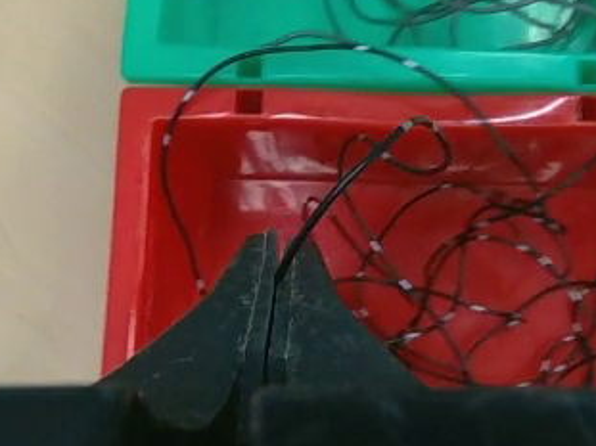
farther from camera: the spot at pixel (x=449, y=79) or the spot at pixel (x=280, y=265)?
the spot at pixel (x=449, y=79)

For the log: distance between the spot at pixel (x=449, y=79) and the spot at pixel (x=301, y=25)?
9.6 cm

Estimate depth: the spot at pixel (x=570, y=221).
25.7 cm

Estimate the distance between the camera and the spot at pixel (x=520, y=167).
22.4 cm

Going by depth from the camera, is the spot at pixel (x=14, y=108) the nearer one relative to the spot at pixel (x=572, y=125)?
no

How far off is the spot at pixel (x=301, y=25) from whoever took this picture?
27.0 cm

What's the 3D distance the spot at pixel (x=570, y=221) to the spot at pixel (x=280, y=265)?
16.3 cm

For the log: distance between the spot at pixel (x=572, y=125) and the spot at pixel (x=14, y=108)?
19.9 cm

